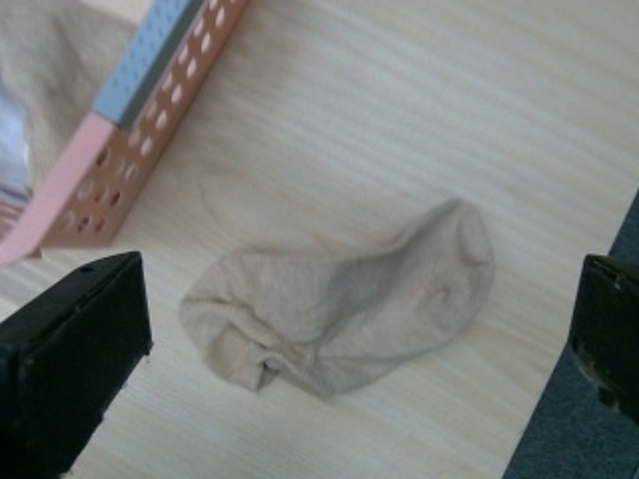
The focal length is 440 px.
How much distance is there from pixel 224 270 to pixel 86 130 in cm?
10.1

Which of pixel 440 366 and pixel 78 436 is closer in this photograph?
pixel 78 436

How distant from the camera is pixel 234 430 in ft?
0.736

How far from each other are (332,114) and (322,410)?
15.7 centimetres

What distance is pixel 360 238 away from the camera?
0.232 m

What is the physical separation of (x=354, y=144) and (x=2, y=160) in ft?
0.583

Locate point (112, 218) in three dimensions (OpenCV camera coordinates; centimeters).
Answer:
(-10.3, -1.1, 21.6)

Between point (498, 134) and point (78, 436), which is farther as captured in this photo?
point (498, 134)

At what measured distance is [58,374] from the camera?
6.2 centimetres

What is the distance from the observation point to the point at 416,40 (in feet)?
0.786

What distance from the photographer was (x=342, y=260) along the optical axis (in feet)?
0.756

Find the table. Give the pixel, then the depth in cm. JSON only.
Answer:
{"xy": [456, 110], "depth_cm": 23.7}

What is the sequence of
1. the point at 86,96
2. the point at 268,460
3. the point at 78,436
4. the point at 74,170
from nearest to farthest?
the point at 78,436 → the point at 74,170 → the point at 86,96 → the point at 268,460

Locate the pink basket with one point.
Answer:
[110,158]

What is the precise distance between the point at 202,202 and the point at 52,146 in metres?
0.074

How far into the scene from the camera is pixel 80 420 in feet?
0.220

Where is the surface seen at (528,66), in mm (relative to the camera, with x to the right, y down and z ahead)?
(115, -96, 239)

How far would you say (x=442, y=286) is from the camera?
229 mm

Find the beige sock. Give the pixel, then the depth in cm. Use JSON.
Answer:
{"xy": [336, 300], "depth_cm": 22.9}

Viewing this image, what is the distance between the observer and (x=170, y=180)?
9.17 inches
